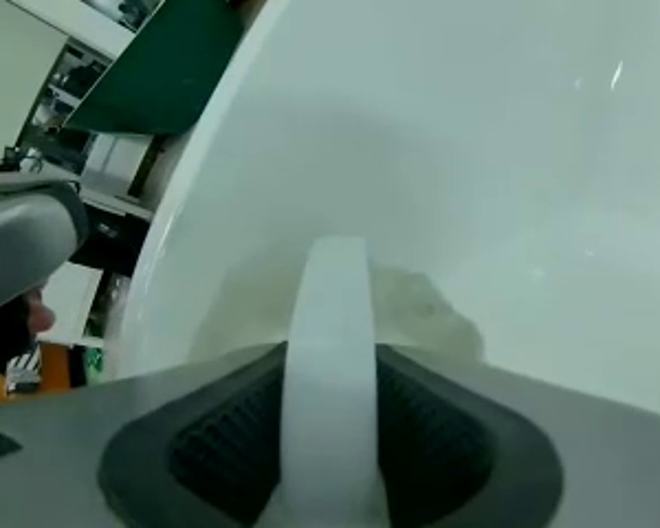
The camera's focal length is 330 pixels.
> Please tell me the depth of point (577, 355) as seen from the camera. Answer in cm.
35.2 cm
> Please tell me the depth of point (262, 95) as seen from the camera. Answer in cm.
15.6 cm
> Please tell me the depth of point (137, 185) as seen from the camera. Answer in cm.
220.4 cm
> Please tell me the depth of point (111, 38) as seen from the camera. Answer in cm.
160.5 cm
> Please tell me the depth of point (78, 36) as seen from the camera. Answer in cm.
149.0 cm
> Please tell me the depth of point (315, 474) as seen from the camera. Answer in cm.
9.5 cm
